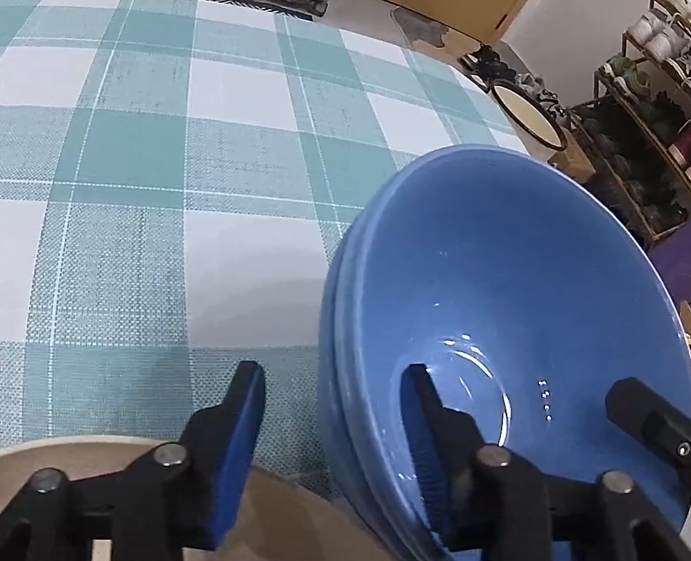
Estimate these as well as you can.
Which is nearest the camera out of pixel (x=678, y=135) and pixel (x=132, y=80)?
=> pixel (x=132, y=80)
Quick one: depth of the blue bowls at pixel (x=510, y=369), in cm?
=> 21.2 centimetres
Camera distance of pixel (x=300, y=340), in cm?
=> 23.2 centimetres
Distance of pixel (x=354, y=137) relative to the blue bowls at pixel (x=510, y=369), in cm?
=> 23.5 centimetres
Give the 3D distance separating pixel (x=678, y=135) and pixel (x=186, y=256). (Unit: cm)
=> 215.8 centimetres
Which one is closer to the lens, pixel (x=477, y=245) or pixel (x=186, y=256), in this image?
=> pixel (x=477, y=245)
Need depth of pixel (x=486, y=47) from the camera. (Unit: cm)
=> 239.3 centimetres
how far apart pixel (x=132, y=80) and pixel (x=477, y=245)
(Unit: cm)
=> 29.0 centimetres
